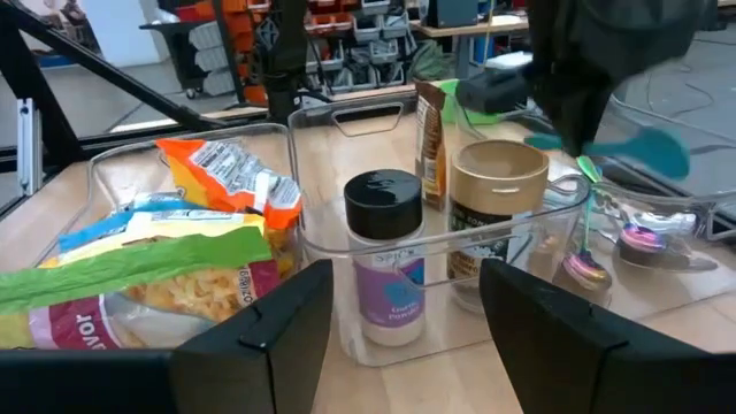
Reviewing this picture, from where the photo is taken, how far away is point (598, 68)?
9.76 inches

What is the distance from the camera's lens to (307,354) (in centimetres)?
7.8

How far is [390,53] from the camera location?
7.050ft

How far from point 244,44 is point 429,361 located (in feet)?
8.594

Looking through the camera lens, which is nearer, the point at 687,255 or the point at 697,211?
the point at 687,255

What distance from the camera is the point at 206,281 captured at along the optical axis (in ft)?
0.531

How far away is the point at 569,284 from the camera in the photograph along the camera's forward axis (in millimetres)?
285

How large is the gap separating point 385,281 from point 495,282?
0.130 meters

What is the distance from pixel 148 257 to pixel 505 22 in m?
2.416

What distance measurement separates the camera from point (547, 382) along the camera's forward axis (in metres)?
0.073

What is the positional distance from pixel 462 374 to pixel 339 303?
0.343 ft

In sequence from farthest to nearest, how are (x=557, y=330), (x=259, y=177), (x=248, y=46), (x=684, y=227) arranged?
1. (x=248, y=46)
2. (x=684, y=227)
3. (x=259, y=177)
4. (x=557, y=330)

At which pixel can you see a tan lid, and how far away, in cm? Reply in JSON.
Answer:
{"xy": [498, 190], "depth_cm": 21.2}

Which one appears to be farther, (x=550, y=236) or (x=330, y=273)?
(x=550, y=236)

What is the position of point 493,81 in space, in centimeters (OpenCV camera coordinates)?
(8.9, -9.2, 26.7)

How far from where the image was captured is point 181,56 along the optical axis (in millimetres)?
3378

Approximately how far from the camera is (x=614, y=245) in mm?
311

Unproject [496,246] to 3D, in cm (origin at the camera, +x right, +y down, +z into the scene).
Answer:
(7.9, 2.4, 23.3)

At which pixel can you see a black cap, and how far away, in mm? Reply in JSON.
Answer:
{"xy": [384, 207], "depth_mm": 196}
